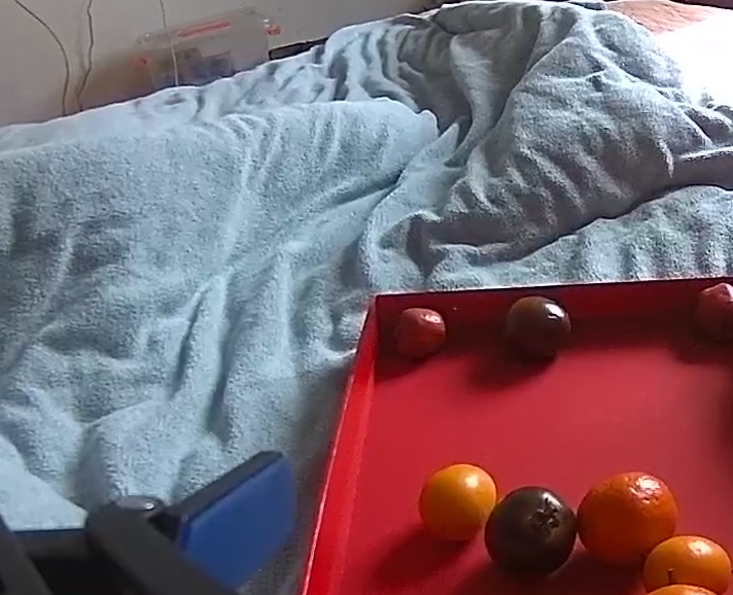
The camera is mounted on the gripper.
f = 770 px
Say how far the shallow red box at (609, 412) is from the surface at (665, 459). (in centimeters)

It comes to 4.8cm.

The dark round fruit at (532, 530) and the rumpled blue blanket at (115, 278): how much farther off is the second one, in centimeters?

Something like 20.8cm.

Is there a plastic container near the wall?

Yes, a clear one

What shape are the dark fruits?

Round, like balls

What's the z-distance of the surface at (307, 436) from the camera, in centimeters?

I'd say 41.5cm.

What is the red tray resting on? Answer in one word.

Blanket

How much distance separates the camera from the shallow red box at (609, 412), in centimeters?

About 38.9cm from the camera.

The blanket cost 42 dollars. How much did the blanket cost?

The blanket cost 42 dollars.

